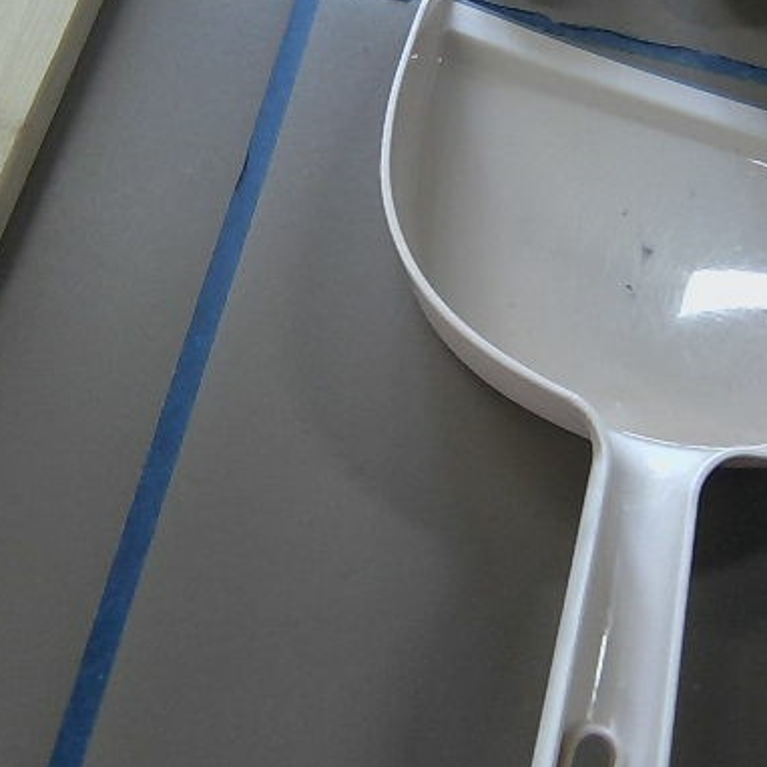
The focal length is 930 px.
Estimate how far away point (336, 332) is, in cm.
33.8
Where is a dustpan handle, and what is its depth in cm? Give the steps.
Location: (613, 679)
Edges: (565, 610), (681, 633)
Size in pixels = √((681 - 565)² + (633 - 610)²) = 118 px
Physical size ≈ 3.0 cm
Depth = focal length · physical size / size in pixels = 930 · 3.0 / 118 = 23.6 cm
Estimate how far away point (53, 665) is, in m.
0.294
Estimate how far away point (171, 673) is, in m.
0.296
